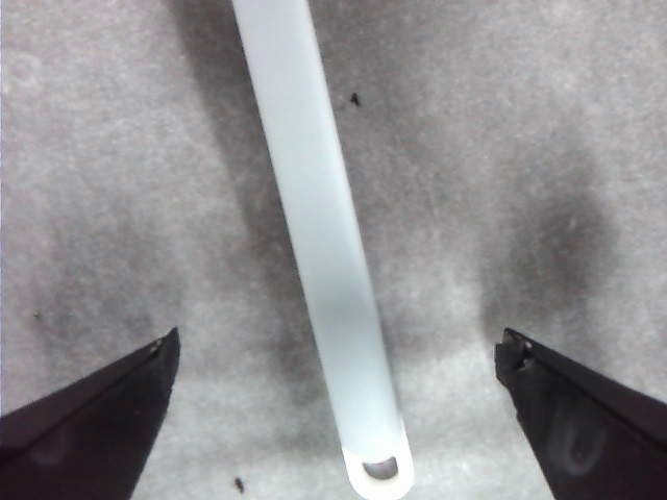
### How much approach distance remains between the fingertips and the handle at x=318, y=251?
7 millimeters

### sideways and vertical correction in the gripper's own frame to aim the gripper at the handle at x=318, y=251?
6 millimeters left, then 26 millimeters up

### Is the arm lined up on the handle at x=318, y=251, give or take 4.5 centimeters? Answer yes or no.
Yes

